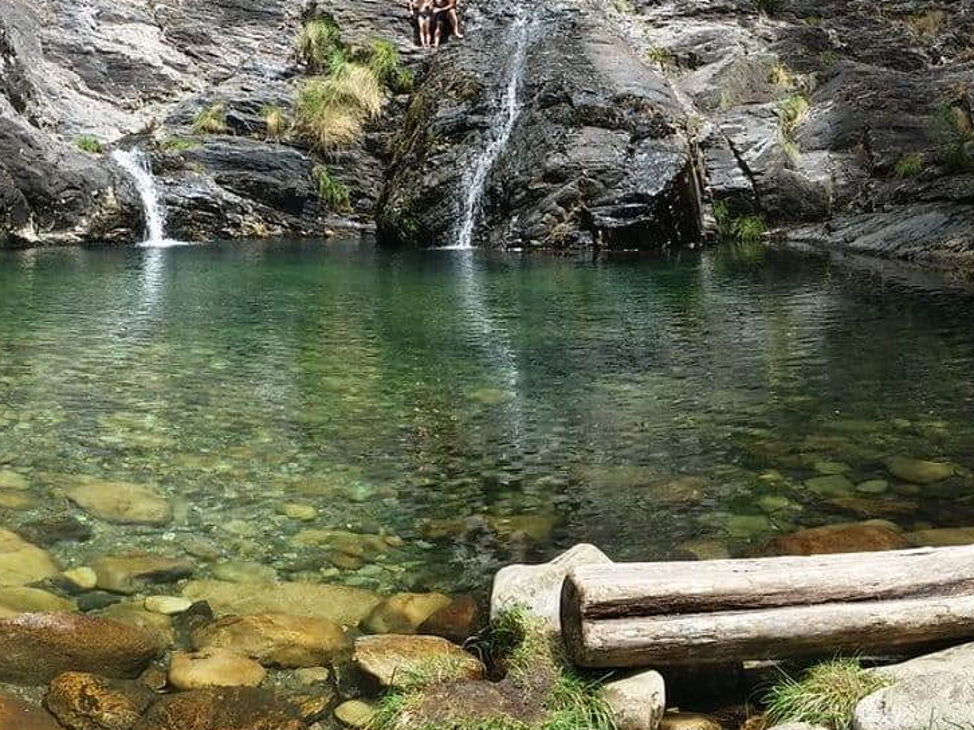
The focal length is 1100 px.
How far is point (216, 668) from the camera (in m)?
3.512
